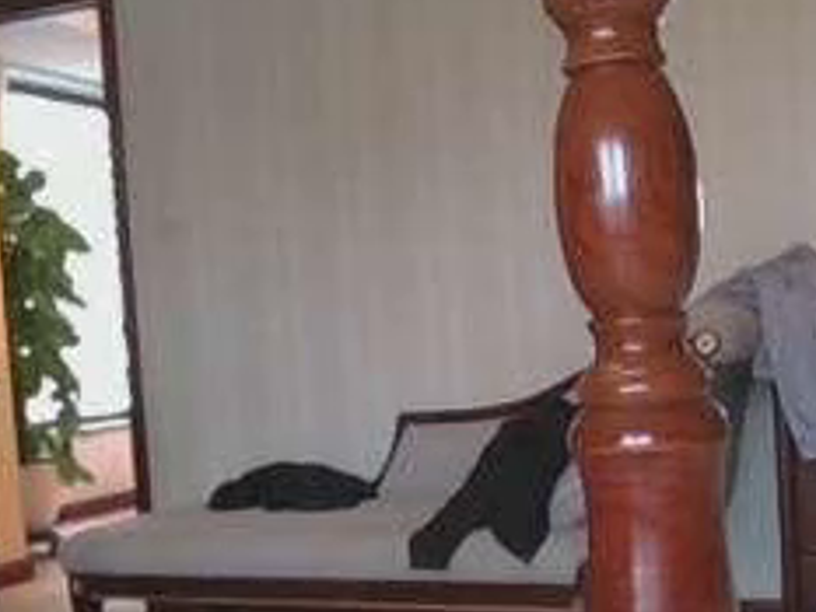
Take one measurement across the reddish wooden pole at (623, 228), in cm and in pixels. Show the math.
Real size ≈ 7.0 cm
Opposite edges: (562, 234), (695, 223)
Size in pixels = √((695 - 562)² + (234 - 223)²) = 133 px
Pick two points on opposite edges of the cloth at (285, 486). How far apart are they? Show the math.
Real size ≈ 47.8 cm
Opposite edges: (218, 486), (372, 486)
Size in pixels = 372 - 218 = 154 px
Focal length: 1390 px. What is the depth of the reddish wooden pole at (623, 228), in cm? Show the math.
Depth = focal length · real size / size in pixels = 1390 · 7.0 / 133 = 73.2 cm
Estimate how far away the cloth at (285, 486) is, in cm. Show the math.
Depth = focal length · real size / size in pixels = 1390 · 47.8 / 154 = 431.4 cm
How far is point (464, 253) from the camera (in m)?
4.058
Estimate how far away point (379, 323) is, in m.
4.186
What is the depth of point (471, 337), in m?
4.071
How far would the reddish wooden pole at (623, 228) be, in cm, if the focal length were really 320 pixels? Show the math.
Depth = focal length · real size / size in pixels = 320 · 7.0 / 133 = 16.8 cm
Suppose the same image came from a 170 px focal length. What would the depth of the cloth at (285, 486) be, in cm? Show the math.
Depth = focal length · real size / size in pixels = 170 · 47.8 / 154 = 52.8 cm
